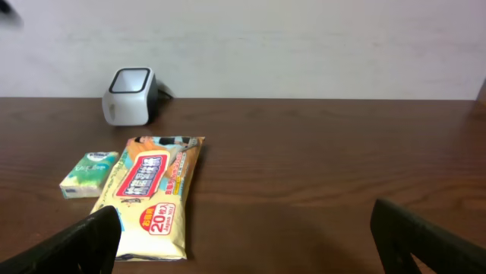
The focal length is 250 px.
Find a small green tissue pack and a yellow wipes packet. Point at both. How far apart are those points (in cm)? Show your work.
Small green tissue pack: at (81, 185), depth ~ 31.2 cm
Yellow wipes packet: at (146, 189), depth ~ 28.5 cm
Gap across the image ~ 9.4 cm
Depth gap = 31.2 - 28.5 = 2.7 cm
Distance = sqrt(gap across the image**2 + depth gap**2) = sqrt(9.4**2 + 2.7**2) = 9.8 cm
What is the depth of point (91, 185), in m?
0.31
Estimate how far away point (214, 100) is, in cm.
59.6
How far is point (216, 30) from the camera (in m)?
0.53
